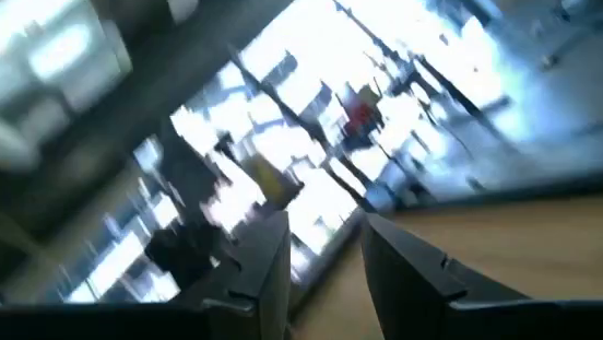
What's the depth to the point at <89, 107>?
It's roughly 231.2cm from the lens.
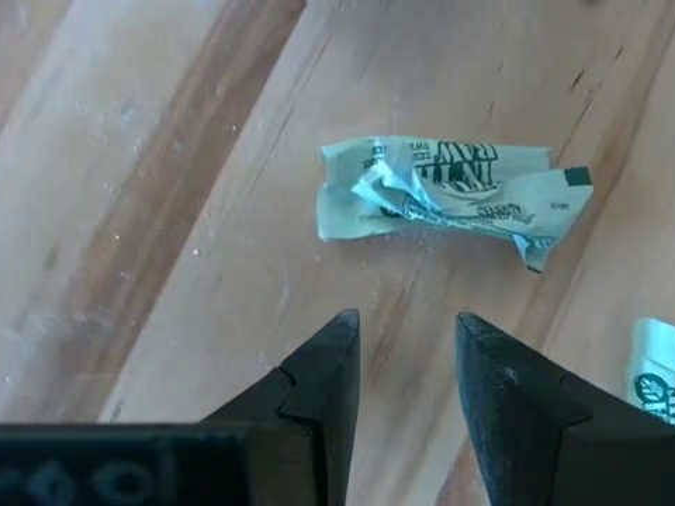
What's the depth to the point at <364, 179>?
It's roughly 10.9cm from the lens.
